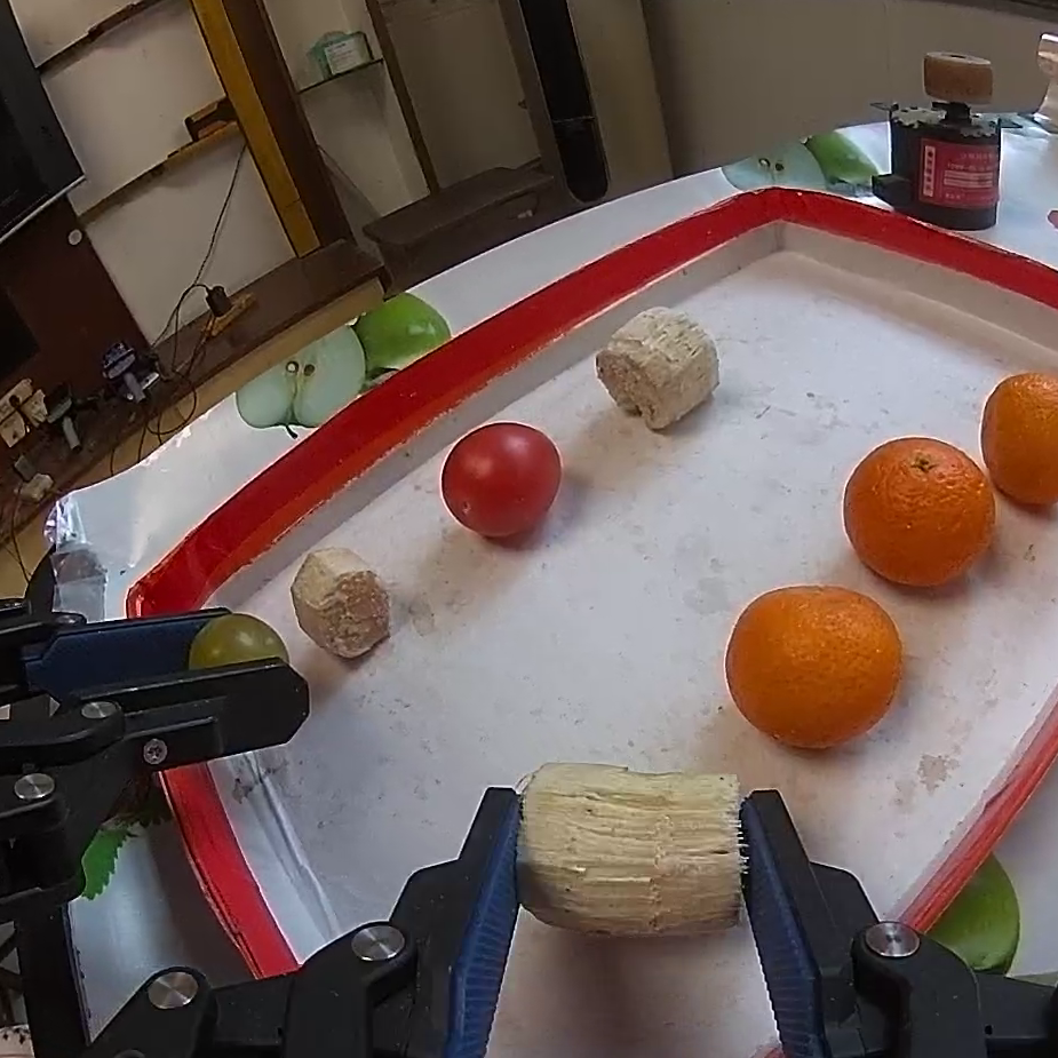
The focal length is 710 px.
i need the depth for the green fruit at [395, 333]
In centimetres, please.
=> Maybe 26.3 centimetres.
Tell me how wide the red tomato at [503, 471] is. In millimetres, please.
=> Maybe 30 millimetres.
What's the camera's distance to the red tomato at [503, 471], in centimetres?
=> About 17.6 centimetres from the camera.
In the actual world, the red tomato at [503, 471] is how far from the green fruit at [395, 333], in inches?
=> About 5.3 inches apart.
